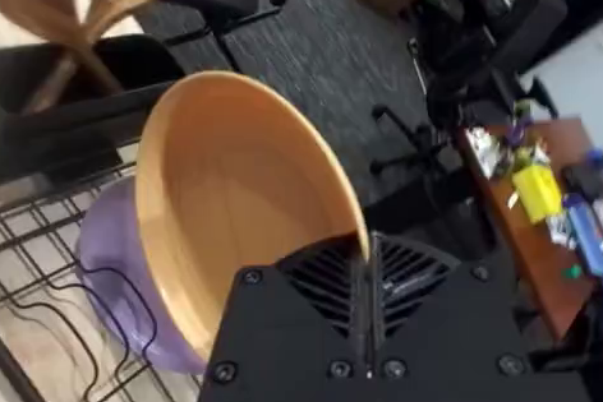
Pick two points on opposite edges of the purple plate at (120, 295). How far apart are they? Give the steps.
Physical size ≈ 15.4 cm
Opposite edges: (95, 200), (161, 369)
Size in the image = √((161 - 95)² + (369 - 200)²) = 181 px
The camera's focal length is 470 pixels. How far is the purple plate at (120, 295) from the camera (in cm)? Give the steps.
Depth = focal length × physical size / size in the image = 470 × 15.4 / 181 = 40.0 cm
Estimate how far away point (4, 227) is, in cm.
38.7
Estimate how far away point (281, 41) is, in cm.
237.2
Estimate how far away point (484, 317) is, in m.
0.130
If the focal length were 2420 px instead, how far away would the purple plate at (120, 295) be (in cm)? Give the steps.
Depth = focal length × physical size / size in the image = 2420 × 15.4 / 181 = 205.9 cm
